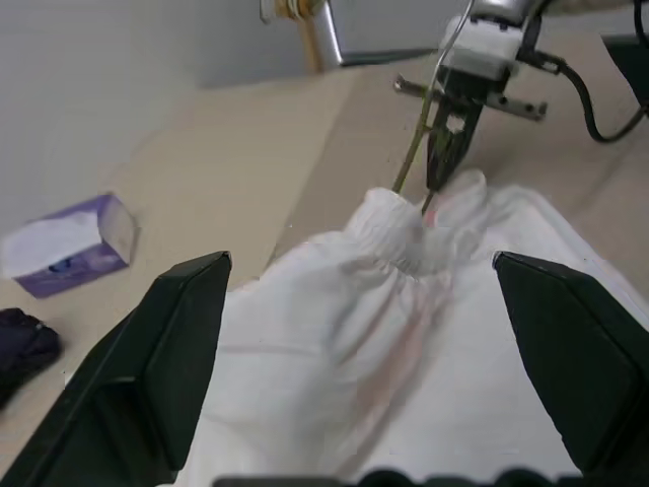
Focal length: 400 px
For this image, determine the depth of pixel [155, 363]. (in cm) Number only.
6.1
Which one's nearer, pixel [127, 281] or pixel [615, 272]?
pixel [615, 272]
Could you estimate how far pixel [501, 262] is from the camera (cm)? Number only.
10.3
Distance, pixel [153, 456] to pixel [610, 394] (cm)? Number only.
7.7
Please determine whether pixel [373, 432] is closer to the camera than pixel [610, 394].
No.
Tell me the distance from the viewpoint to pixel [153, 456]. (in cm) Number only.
6.7
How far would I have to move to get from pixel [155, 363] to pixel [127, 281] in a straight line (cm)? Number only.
44.1
